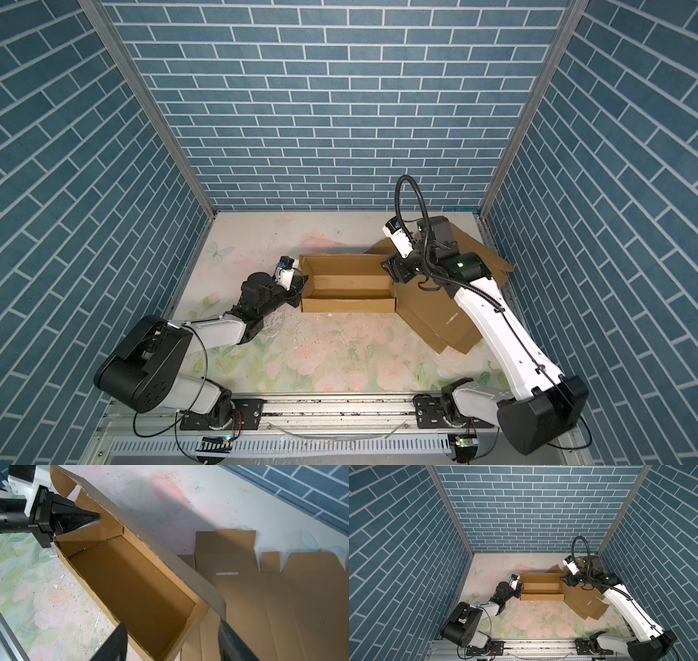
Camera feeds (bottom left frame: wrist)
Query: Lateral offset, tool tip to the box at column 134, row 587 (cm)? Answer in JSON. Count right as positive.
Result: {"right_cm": -8}
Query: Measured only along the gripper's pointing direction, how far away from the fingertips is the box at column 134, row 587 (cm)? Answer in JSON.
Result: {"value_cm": 19}
